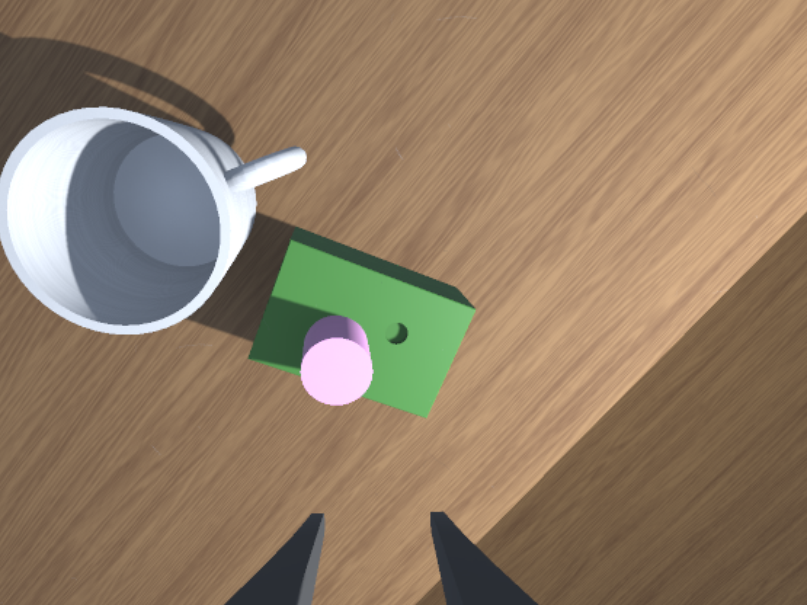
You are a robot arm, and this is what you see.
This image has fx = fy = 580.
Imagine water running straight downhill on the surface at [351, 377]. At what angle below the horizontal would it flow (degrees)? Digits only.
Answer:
0
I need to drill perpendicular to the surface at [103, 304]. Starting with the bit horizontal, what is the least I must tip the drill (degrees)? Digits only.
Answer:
1
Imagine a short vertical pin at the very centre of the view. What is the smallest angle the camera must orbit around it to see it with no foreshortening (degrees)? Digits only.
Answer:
73
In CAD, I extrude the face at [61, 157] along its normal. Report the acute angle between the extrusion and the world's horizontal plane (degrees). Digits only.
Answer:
2
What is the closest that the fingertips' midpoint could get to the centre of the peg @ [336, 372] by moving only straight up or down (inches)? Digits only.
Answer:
0.6
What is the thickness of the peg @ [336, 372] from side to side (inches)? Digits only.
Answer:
1.3
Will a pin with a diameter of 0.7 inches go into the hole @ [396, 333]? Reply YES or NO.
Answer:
NO
